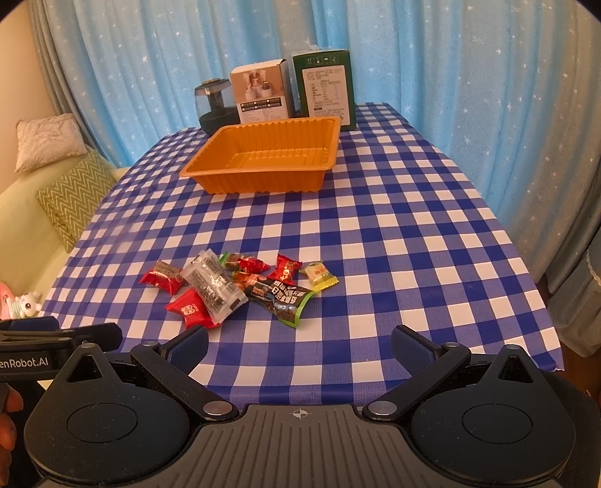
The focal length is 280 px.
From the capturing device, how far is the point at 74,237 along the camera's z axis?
1036 millimetres

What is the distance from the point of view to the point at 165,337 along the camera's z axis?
0.30 metres

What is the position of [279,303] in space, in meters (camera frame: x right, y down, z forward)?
(-0.022, 0.047, 0.299)

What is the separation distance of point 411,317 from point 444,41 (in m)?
0.86

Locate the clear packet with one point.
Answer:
(214, 285)

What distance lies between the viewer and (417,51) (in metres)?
0.67

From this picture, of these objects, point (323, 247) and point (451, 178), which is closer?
point (323, 247)

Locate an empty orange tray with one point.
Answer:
[263,161]

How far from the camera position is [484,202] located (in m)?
0.38

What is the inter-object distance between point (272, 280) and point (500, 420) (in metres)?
0.28

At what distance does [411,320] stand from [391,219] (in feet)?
0.54

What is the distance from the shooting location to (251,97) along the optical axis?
634 mm

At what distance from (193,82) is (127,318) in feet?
3.30

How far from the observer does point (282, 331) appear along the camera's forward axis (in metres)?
0.29

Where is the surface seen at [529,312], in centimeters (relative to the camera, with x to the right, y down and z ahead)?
(26.7, 6.2, 24.2)

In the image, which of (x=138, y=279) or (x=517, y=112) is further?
(x=517, y=112)

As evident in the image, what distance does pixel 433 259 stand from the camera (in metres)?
0.32

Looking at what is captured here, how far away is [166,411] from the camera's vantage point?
0.169ft

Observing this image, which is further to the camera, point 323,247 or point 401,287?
point 323,247
